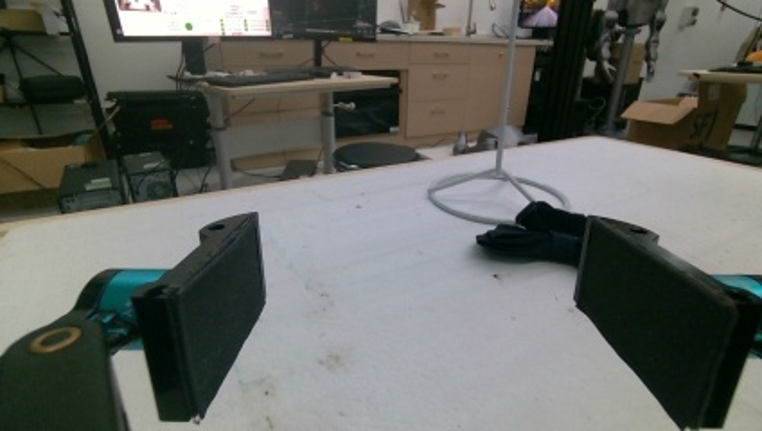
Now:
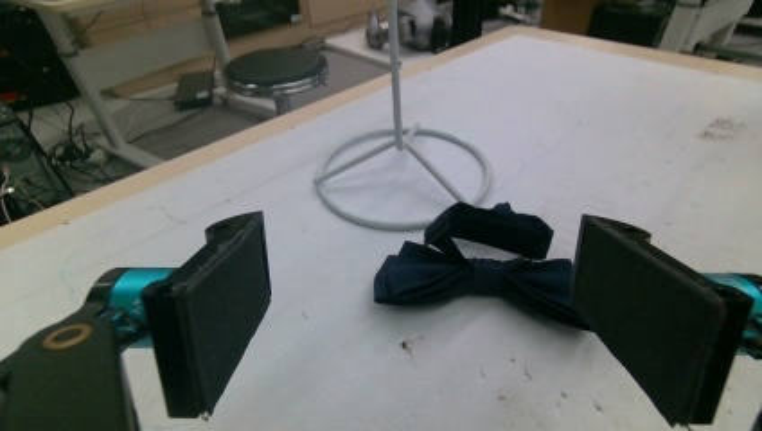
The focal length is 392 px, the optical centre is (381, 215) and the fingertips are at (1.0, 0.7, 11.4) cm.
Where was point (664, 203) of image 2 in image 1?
[724, 241]
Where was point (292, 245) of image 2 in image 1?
[409, 220]
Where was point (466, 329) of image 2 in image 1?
[544, 276]
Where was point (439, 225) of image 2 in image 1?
[527, 211]
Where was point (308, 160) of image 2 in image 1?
[421, 182]
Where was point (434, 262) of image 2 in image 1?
[522, 231]
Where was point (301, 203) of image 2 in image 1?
[416, 202]
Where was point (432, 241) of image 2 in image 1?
[521, 220]
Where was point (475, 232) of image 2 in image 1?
[555, 221]
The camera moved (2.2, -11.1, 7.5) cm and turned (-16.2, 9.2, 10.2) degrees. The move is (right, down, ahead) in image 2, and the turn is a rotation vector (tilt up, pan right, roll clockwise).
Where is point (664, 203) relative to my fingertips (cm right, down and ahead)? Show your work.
Same point in image 1: (724, 241)
Lens distortion: small
Corrected for the turn = (724, 241) rotated by (16.2, -9.2, -10.2) degrees = (627, 81)
Parallax in y = 81 - 203 = -122 px
Pixels from centre = 81 - 215 = -134 px
Depth = (focal length · move down - pixels from centre · move ahead) / parallax = (392 · (-11.1) - (-134) · 7.5) / (-122) = (-4351.2 - (-1005)) / (-122) = -3346.2 / (-122) = 27.4 cm
Right of the camera ≈ 20.0 cm
Down from the camera ≈ -0.8 cm
Offset = (right, down, depth) - fingertips = (20.0, -0.8, 27.4) - (1.0, 0.7, 11.4) = (19.0, -1.5, 16.0) cm
Would closing now pinch that exact spot? no
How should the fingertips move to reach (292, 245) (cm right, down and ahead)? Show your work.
Same point in image 1: (409, 220)
Lens distortion: small
Corrected for the turn = (409, 220) rotated by (16.2, -9.2, -10.2) degrees = (336, 107)
Parallax in y = 107 - 245 = -138 px
Pixels from centre = 107 - 215 = -108 px
Depth = (focal length · move down - pixels from centre · move ahead) / parallax = (392 · (-11.1) - (-108) · 7.5) / (-138) = (-4351.2 - (-810)) / (-138) = -3541.2 / (-138) = 25.7 cm
Right of the camera = (x - centre x) · depth / focal length = (292 - 381) · 25.7 / 392 = -5.8 cm
Down from the camera = (y - centre y) · depth / focal length = (245 - 215) · 25.7 / 392 = 2.0 cm
Offset = (right, down, depth) - fingertips = (-5.8, 2.0, 25.7) - (1.0, 0.7, 11.4) = (-6.8, 1.3, 14.3) cm
Would closing now pinch that exact spot? no
